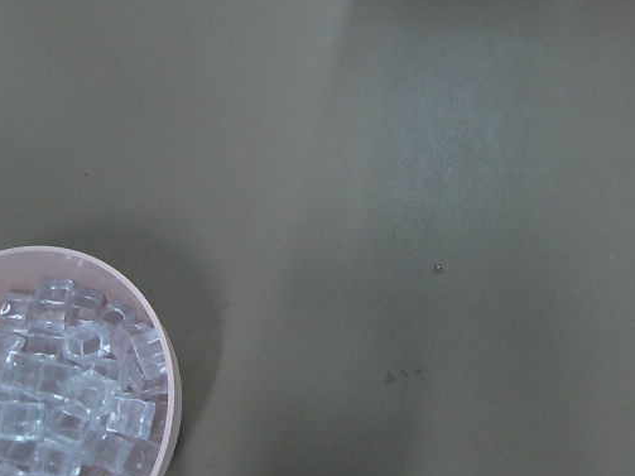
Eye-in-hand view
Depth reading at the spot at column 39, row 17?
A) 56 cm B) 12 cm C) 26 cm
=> A
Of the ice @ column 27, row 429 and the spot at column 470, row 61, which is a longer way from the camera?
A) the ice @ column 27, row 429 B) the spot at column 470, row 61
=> B
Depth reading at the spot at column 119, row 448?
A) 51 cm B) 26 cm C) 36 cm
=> C
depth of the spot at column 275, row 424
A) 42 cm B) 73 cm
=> A
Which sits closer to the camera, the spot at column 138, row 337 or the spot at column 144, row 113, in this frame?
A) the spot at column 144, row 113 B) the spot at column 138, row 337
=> B
